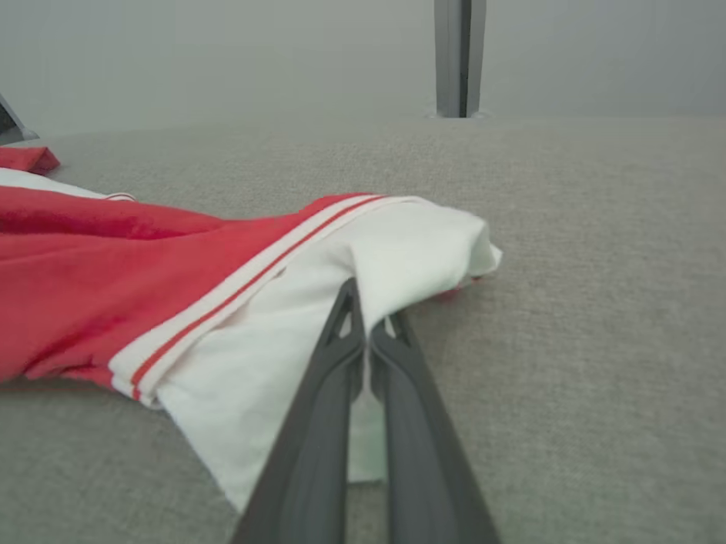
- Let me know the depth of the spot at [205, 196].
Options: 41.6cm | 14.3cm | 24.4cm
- 24.4cm
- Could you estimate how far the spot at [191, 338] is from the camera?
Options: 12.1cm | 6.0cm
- 12.1cm
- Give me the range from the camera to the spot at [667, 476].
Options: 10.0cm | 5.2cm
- 10.0cm
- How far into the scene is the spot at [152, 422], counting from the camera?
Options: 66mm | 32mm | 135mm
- 135mm
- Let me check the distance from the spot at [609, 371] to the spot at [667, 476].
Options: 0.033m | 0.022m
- 0.033m
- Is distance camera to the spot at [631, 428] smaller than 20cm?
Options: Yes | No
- Yes
